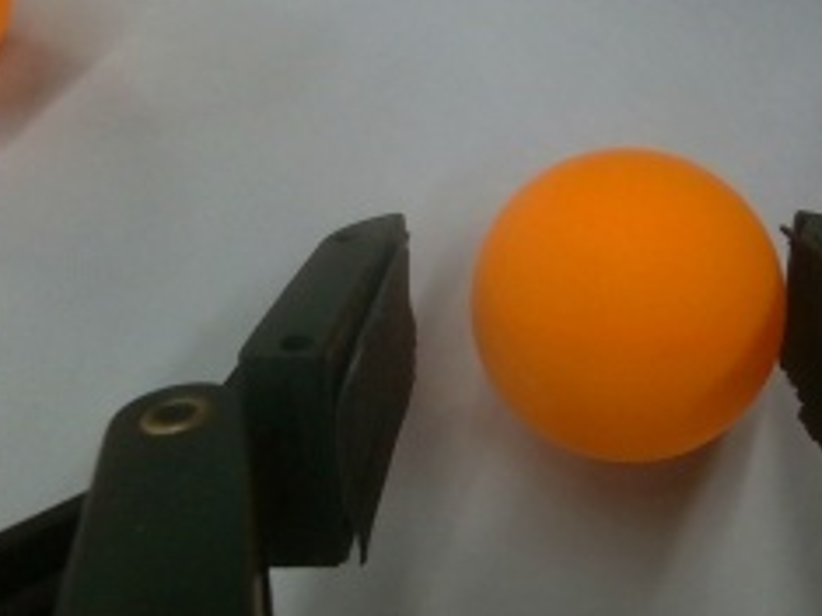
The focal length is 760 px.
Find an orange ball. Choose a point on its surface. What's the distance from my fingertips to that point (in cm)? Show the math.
Where the fingertips would meet: pixel (589, 274), depth ≈ 11.4 cm
Orange ball: pixel (631, 299), depth ≈ 8.2 cm
Forward = object depth − fingertip depth = 8.2 − 11.4 = -3.2 cm
Right of the fingertips ≈ 0.2 cm
Down from the fingertips ≈ 0.1 cm
Straight-line distance = √(forward² + right² + down²) = √((-3.2)² + 0.2² + 0.1²) = 3.2 cm
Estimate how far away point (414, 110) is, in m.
0.142
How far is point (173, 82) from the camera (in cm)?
13.9
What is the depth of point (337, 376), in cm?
6.8
